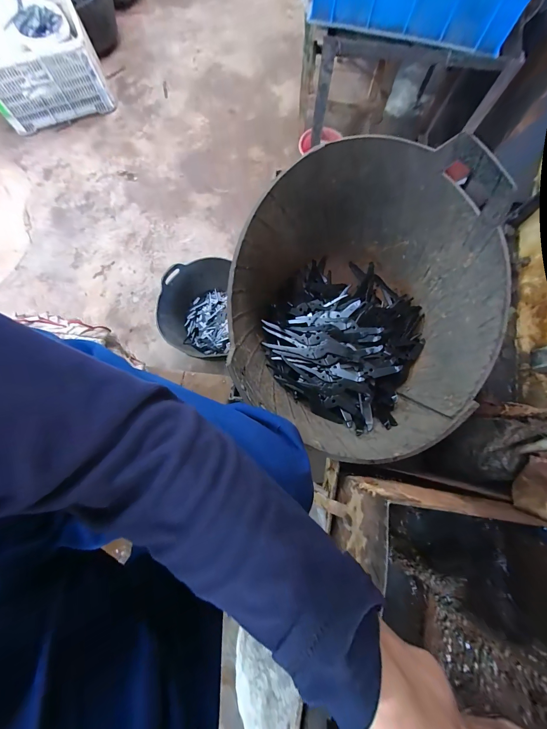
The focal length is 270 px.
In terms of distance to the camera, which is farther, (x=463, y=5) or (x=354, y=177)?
(x=463, y=5)

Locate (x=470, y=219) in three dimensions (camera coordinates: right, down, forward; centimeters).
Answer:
(28.7, -21.1, 39.6)

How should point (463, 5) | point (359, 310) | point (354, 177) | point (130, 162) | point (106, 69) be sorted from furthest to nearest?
point (106, 69) → point (130, 162) → point (463, 5) → point (359, 310) → point (354, 177)

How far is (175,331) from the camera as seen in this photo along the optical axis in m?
1.164

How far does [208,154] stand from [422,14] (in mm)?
1173

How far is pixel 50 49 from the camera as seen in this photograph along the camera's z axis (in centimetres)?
133.7

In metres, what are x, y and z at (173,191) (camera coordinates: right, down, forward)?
(-0.529, -0.911, 1.436)

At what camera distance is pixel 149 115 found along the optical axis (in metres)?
1.563

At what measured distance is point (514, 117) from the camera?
0.971 meters

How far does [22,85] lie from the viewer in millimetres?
1416

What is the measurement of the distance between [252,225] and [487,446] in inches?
18.65

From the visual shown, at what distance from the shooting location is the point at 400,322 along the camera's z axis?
51.1cm

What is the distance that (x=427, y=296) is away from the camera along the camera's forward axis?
50.7 centimetres

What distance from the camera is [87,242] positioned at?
1.385 m

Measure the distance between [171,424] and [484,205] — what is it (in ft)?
1.572

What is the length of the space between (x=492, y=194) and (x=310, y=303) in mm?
292

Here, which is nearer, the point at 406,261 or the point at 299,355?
the point at 299,355

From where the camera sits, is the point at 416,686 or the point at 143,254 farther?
the point at 143,254

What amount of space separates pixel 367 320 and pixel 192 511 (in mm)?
445

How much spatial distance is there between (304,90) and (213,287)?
1124 mm

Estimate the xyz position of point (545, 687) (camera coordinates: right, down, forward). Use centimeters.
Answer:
(25.1, 29.9, 25.2)

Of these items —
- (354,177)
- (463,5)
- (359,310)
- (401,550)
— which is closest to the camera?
(401,550)

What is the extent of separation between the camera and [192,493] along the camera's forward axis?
0.149m
